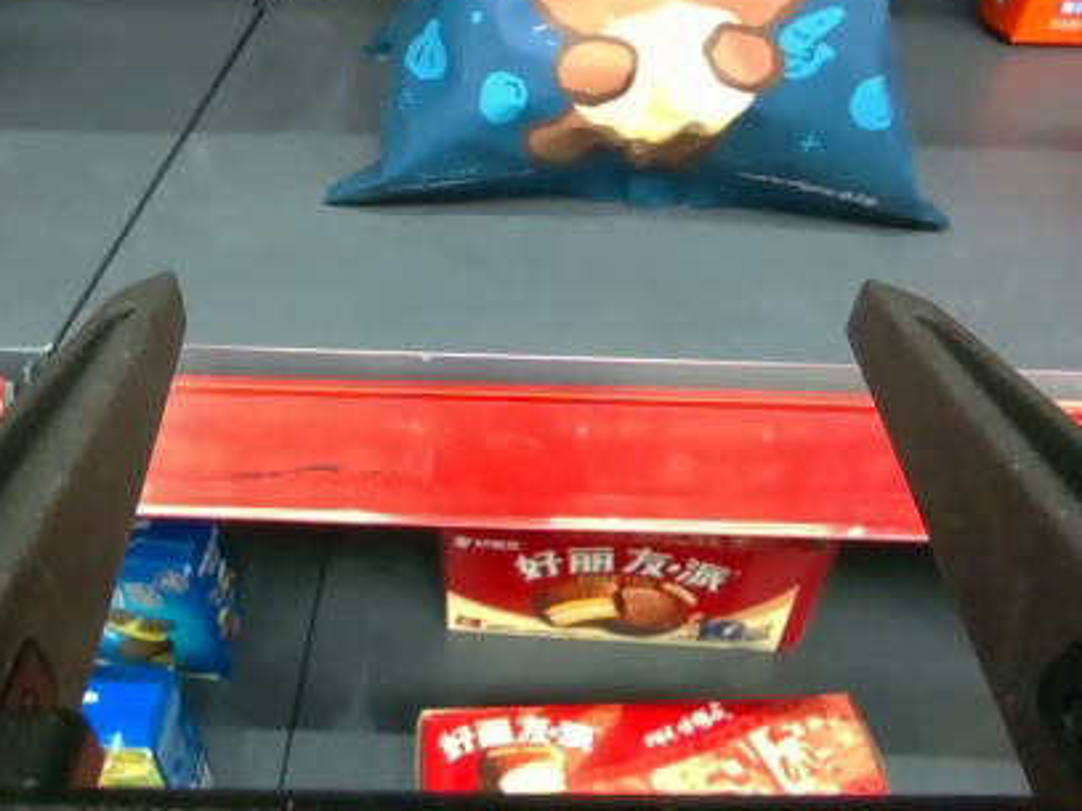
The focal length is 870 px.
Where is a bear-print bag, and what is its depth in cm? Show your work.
Position in the image: (639, 41)
Opposite edges: (390, 20), (892, 39)
Span in pixels = sqrt((892 - 390)^2 + (39 - 20)^2) = 502 px
Actual span ≈ 16.4 cm
Depth = focal length * actual span / span in pixels = 870 * 16.4 / 502 = 28.4 cm
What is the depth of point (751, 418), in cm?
24.1
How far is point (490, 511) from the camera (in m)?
0.251
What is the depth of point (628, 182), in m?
0.303
